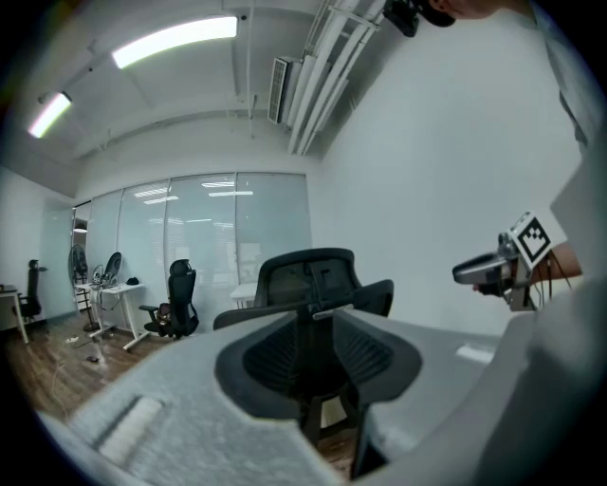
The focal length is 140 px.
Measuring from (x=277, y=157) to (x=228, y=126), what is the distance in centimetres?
104.5

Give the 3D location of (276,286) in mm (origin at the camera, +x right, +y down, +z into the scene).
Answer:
(-86, 116, 366)

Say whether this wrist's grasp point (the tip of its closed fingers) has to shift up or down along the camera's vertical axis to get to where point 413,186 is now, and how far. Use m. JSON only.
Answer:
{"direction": "up", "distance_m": 0.430}

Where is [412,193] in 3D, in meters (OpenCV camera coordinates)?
(0.699, -0.336, 0.822)

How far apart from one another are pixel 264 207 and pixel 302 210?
0.54 meters

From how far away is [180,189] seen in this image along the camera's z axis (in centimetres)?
156.4

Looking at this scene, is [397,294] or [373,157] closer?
[397,294]

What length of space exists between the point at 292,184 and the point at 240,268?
140.4 centimetres

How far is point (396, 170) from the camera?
908mm

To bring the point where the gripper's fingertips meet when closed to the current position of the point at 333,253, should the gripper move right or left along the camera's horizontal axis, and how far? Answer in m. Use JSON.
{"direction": "right", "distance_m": 0.057}

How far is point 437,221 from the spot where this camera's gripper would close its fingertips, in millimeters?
955

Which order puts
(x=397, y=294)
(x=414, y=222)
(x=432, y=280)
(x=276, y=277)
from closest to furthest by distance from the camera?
1. (x=276, y=277)
2. (x=432, y=280)
3. (x=414, y=222)
4. (x=397, y=294)

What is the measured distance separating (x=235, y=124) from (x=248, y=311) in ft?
9.29

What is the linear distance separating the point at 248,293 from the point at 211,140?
234.9cm

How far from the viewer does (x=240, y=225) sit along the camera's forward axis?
5.913 ft

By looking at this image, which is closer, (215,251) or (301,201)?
(215,251)

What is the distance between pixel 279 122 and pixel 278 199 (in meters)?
1.06

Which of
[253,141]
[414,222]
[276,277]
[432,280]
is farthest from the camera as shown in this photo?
[253,141]

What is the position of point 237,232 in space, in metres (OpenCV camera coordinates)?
(-0.950, -0.140, 1.785)

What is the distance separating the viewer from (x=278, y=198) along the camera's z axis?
1973 mm

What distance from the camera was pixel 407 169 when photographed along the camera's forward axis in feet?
2.70

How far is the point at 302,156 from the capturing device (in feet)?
6.92

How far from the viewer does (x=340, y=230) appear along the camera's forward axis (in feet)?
5.88

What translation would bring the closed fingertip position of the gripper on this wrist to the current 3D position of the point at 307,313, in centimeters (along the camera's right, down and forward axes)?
(-1.1, 9.5, 17.0)

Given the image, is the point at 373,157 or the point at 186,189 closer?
the point at 373,157

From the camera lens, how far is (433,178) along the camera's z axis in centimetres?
65.4

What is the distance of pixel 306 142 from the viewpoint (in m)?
1.83
